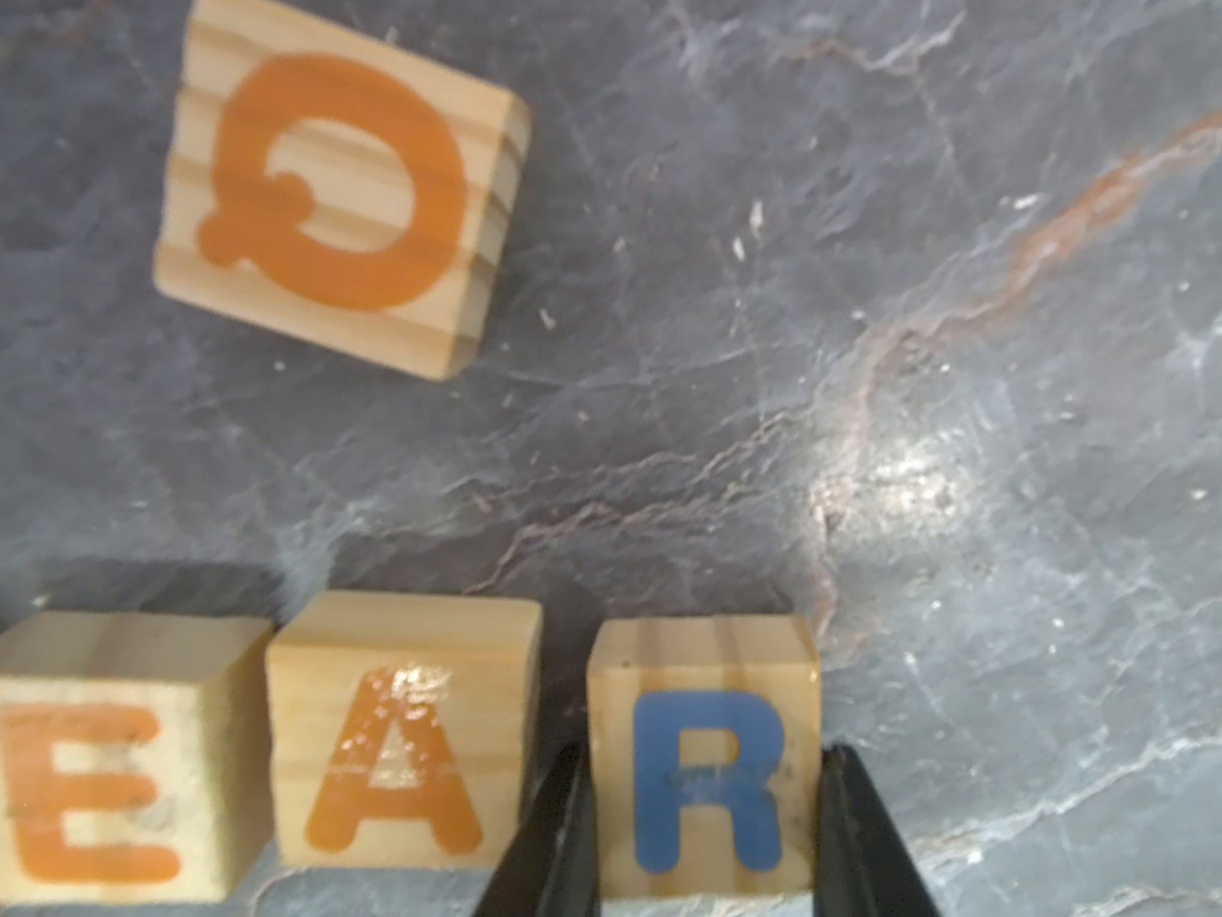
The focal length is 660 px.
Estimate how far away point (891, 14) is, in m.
0.080
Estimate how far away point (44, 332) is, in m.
0.080
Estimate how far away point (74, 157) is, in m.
0.076
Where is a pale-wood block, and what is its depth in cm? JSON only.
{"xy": [403, 677], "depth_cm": 7.9}
